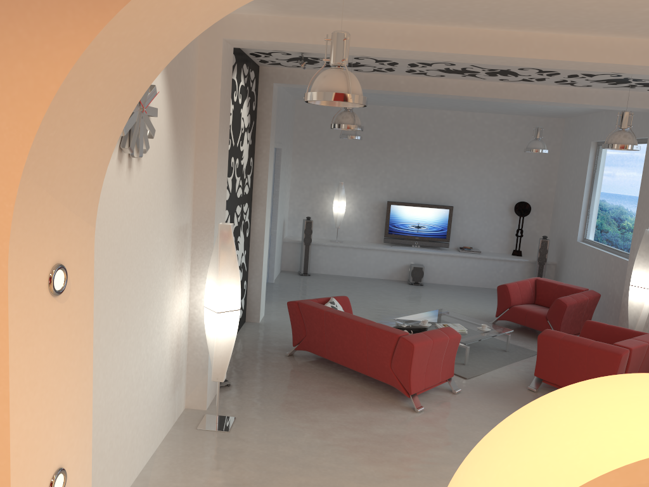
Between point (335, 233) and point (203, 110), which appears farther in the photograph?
point (335, 233)

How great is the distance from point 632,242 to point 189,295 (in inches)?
244

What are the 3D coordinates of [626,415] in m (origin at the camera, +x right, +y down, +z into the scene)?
(0.91, 0.52, 1.69)

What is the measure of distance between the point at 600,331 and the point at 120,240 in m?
5.58

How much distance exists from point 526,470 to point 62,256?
1.59m

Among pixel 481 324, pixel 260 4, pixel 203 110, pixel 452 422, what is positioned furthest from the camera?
pixel 481 324

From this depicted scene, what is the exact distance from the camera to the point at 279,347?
7.00 metres

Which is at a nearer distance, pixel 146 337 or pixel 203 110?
pixel 146 337

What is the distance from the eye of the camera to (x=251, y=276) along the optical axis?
25.8 ft

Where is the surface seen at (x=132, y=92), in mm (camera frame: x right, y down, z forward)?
(-625, -489, 1827)

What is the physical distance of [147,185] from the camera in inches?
150

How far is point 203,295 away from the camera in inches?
198

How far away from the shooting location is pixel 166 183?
13.7ft

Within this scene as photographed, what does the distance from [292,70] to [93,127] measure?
6.01 metres

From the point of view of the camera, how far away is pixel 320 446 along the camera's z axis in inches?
185

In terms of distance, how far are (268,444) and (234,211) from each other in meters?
2.91

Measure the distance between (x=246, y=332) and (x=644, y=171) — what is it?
19.1 ft

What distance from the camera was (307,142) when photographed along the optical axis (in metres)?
11.8

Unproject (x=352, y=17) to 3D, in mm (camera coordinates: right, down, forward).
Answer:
(220, -1802, 4482)

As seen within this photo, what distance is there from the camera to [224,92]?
192 inches

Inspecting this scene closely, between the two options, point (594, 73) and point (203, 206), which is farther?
point (594, 73)

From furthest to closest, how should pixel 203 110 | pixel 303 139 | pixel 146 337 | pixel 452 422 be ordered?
1. pixel 303 139
2. pixel 452 422
3. pixel 203 110
4. pixel 146 337

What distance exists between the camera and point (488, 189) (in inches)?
461
